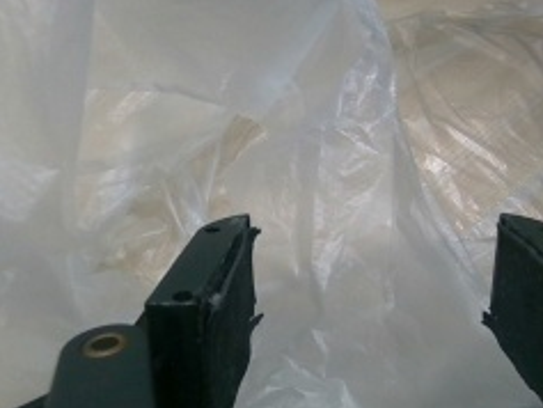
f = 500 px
How far does the surface at (108, 273) lie from the point of view of this shot (inches)?
Answer: approximately 7.0 in
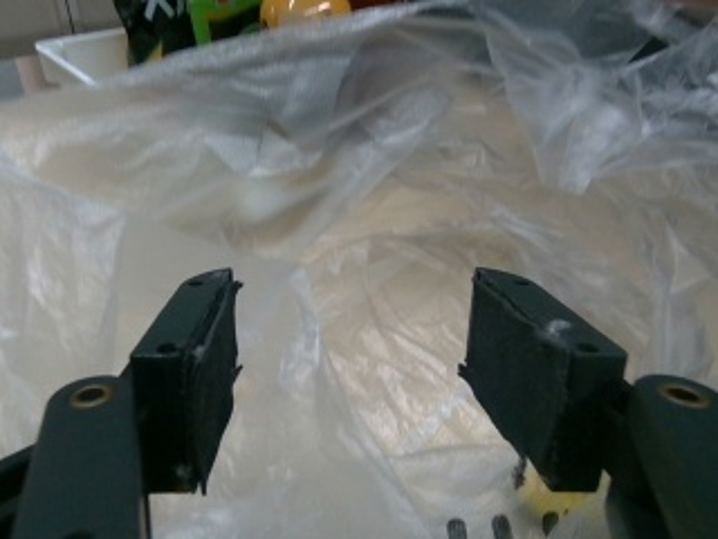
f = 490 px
How far does the surface at (479, 234) lie from the point of view of this shot (inches)?
Answer: approximately 12.8 in
